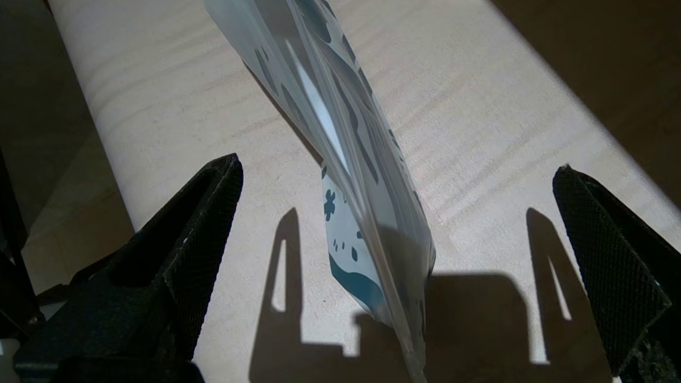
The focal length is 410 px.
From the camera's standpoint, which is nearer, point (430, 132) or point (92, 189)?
point (430, 132)

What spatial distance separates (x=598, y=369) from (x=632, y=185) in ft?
0.23

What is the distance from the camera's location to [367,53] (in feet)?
0.62

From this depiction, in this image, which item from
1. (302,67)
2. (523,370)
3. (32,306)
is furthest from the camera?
(32,306)

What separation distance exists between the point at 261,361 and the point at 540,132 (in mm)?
143

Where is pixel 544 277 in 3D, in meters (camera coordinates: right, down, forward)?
(0.075, 0.032, 0.147)

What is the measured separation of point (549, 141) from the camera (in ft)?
0.53

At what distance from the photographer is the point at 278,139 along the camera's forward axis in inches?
7.22

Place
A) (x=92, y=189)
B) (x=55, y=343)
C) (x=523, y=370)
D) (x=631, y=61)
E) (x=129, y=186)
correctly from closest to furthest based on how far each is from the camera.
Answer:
(x=55, y=343) → (x=523, y=370) → (x=631, y=61) → (x=129, y=186) → (x=92, y=189)

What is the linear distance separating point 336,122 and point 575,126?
0.12 m

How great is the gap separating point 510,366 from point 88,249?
113.1cm

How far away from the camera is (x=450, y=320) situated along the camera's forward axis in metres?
0.15

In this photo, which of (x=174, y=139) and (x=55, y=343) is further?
(x=174, y=139)

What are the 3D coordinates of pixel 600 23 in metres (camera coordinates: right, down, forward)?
(0.114, -0.073, 0.171)

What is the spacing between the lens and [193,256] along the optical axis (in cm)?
8.7

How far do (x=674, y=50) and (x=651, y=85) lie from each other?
0.02 m

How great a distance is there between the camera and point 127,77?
0.689 ft

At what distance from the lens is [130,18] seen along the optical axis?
221 mm

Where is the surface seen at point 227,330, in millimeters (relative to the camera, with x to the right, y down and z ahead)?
(-44, 55, 165)

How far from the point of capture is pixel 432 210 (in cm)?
16.2

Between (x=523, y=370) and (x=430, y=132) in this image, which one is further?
(x=430, y=132)

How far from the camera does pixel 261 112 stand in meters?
0.19

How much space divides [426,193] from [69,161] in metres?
1.25
